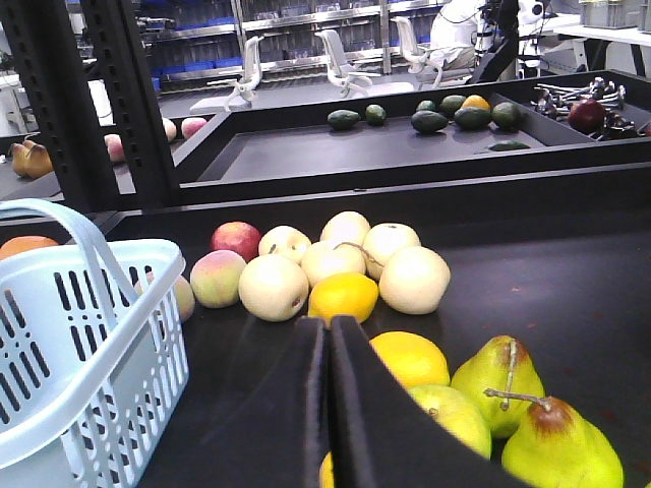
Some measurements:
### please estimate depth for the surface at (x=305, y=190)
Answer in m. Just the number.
0.915

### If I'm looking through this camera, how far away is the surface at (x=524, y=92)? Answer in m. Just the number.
1.494

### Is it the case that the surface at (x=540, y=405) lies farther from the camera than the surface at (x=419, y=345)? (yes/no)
No.

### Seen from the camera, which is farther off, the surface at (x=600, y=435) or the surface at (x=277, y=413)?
surface at (x=600, y=435)

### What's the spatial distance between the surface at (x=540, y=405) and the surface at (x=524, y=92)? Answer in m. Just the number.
1.343

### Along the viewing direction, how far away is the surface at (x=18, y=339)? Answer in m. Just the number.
0.511

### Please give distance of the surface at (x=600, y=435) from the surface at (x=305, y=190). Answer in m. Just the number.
0.644

